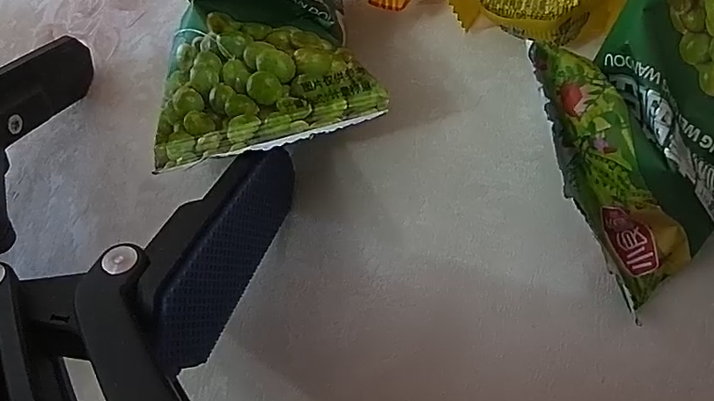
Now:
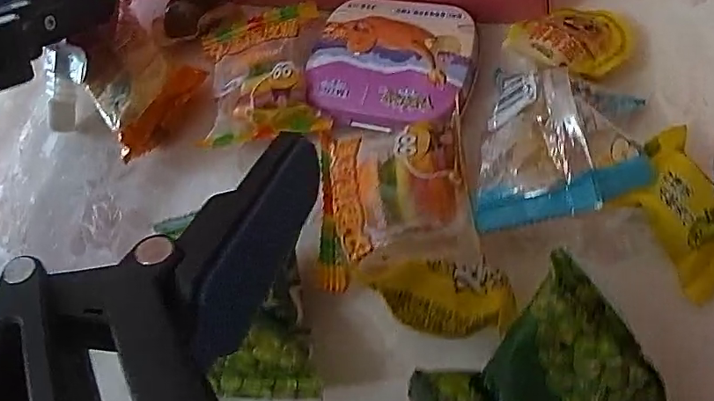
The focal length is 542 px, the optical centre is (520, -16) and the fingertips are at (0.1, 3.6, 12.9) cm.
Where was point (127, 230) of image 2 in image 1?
[110, 14]
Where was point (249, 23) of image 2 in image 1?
out of view
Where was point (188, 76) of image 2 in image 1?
out of view
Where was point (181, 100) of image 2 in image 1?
out of view
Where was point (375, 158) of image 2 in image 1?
out of view
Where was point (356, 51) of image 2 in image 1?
out of view
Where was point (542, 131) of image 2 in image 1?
out of view
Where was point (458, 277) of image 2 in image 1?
out of view
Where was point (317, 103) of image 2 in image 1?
out of view
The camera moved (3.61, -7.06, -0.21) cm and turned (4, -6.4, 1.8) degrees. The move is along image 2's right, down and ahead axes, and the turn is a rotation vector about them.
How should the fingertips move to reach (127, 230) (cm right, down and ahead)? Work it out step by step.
Match in image 1: (110, 14)
Lens distortion: too large to triangulate
Depth by eye ≈ 14.9 cm
Right of the camera ≈ -14.9 cm
Down from the camera ≈ 9.4 cm
From the fingertips = (right, down, depth) − fingertips = (-14.9, 9.4, 14.9) − (0.1, 3.6, 12.9) = (-15.0, 5.8, 2.0) cm
Is that point where the fingertips would close? no
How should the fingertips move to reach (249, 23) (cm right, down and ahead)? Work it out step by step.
Match in image 1: out of view, so can't triangulate
Depth by eye ≈ 19.0 cm
Right of the camera ≈ -10.4 cm
Down from the camera ≈ 1.5 cm
From the fingertips = (right, down, depth) − fingertips = (-10.4, 1.5, 19.0) − (0.1, 3.6, 12.9) = (-10.5, -2.1, 6.1) cm
Is that point where the fingertips would close? no
